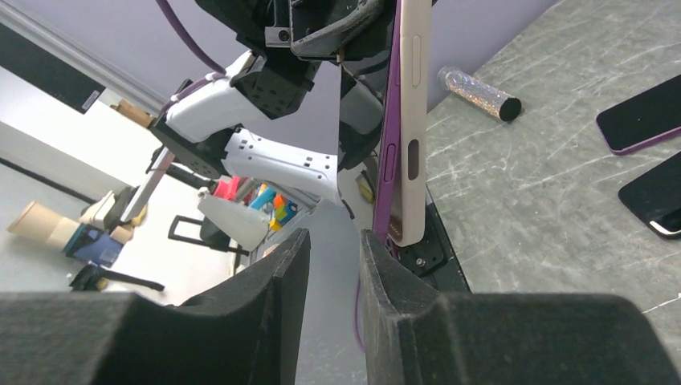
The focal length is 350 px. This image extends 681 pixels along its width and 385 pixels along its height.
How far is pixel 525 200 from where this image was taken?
1.471 feet

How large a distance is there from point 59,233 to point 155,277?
69.1 cm

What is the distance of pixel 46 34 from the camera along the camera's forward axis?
0.591 metres

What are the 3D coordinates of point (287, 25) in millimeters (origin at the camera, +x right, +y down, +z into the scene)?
(-34, -94, 197)

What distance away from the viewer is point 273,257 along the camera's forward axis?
107 mm

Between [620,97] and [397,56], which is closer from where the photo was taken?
[397,56]

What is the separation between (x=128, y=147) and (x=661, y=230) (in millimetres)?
3433

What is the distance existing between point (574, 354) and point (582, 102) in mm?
538

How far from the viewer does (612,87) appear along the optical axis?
44.0 centimetres

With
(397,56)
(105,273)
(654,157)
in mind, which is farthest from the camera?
(105,273)

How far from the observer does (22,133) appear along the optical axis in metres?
2.501

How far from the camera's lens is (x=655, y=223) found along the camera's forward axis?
324 millimetres

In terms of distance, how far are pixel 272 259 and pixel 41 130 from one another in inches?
133.11

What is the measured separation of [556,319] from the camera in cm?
3.3

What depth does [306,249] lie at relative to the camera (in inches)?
5.24

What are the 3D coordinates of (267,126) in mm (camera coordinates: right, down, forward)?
(-174, -143, 769)

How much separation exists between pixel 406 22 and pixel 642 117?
405mm

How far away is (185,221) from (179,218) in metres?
0.035

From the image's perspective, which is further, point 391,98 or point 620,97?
point 620,97

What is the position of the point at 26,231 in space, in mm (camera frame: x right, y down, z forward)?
(-2131, 269, 2289)

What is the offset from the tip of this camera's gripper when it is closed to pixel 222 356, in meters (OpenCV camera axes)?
(-0.014, 0.007, -0.095)

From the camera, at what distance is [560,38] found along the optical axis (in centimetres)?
55.4

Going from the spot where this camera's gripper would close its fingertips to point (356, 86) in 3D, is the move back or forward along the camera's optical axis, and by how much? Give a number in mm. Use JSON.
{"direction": "forward", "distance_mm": 47}

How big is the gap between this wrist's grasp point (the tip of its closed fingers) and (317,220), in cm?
68.2

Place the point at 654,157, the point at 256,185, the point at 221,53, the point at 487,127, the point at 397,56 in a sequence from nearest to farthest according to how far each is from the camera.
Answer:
the point at 397,56
the point at 654,157
the point at 487,127
the point at 221,53
the point at 256,185

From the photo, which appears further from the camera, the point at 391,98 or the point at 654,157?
the point at 654,157

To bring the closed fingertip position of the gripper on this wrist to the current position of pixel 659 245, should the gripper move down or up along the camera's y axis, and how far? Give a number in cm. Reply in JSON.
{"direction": "down", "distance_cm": 3.2}
